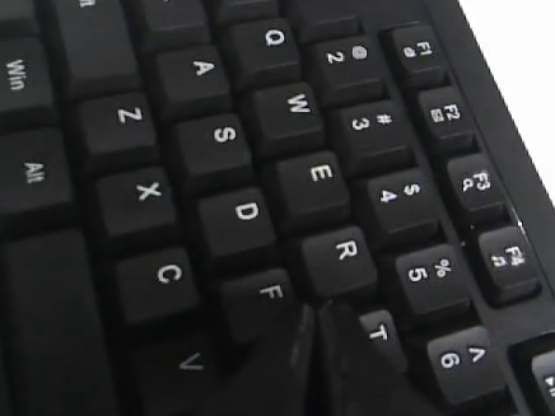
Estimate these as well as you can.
- Distance of pixel x=218, y=29 from the lens? Answer in centimeters.
= 15.5
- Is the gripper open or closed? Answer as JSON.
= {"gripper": "closed"}
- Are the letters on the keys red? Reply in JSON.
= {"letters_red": false, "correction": "The letters on the keys are white."}
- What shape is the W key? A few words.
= Square with rounded corners
- Depth of the keyboard near x=157, y=117 from the viewer? Answer in centimeters.
= 14.4
- For this image, determine the depth of pixel x=194, y=23. Answer in centimeters.
= 15.2
- Tell me which of pixel x=270, y=356 and pixel x=396, y=41 is more distant from the lens.
= pixel x=396, y=41
